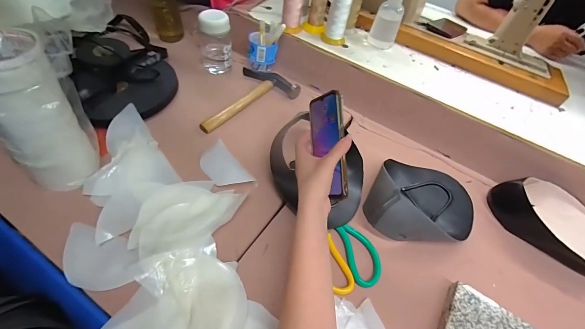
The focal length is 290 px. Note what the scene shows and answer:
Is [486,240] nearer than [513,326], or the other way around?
[513,326]

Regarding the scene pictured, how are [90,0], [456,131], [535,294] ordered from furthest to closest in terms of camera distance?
[90,0] > [456,131] > [535,294]

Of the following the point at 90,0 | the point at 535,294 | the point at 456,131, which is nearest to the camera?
the point at 535,294

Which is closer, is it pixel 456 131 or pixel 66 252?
pixel 66 252

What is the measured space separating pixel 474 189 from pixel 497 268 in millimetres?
163

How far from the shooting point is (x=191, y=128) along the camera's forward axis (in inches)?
22.61

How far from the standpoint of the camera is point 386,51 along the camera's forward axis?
718 mm

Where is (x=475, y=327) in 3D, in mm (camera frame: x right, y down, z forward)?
(244, 218, 388)

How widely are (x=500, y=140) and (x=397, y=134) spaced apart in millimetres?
192

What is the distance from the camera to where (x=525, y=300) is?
1.478 ft

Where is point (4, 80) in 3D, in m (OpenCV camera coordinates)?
(-0.320, -0.093, 0.322)

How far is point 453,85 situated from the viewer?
2.158ft

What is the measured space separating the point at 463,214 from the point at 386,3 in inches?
19.43

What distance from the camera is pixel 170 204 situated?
18.70 inches

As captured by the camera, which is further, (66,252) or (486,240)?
(486,240)

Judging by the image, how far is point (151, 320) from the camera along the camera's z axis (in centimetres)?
36.8

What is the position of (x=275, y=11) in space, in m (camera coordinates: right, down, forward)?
(-0.045, -0.404, 0.771)

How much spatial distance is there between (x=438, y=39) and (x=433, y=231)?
1.767ft

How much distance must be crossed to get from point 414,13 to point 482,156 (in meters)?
0.426

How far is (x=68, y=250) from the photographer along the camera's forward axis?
40.5 centimetres

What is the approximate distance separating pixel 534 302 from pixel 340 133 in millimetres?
398

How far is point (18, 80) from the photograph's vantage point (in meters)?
0.331

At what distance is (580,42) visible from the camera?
78.2cm
